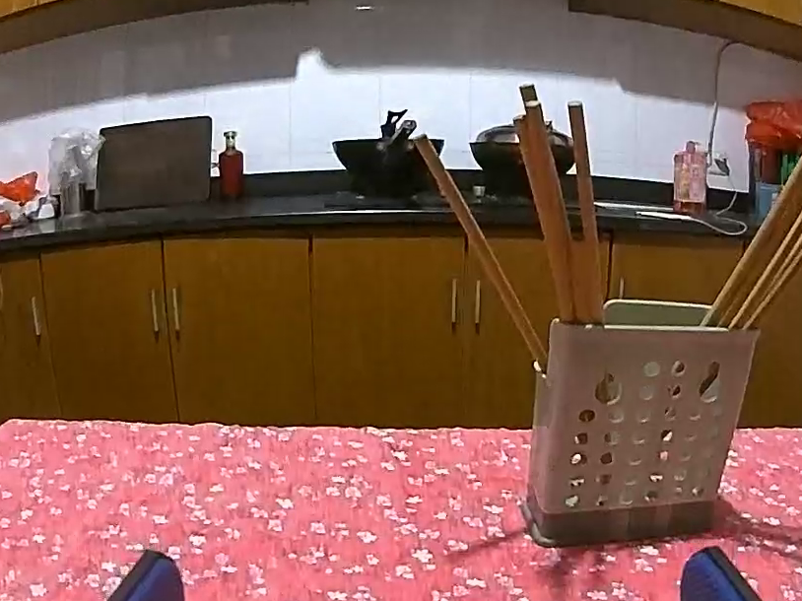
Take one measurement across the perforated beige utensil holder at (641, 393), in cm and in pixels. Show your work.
Actual span ≈ 15.6 cm
Edges: (629, 539), (652, 301)
Apparent span = √((652 - 629)² + (539 - 301)²) = 239 px
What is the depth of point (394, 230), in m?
1.420
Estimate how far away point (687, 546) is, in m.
0.362
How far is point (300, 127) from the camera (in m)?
1.822
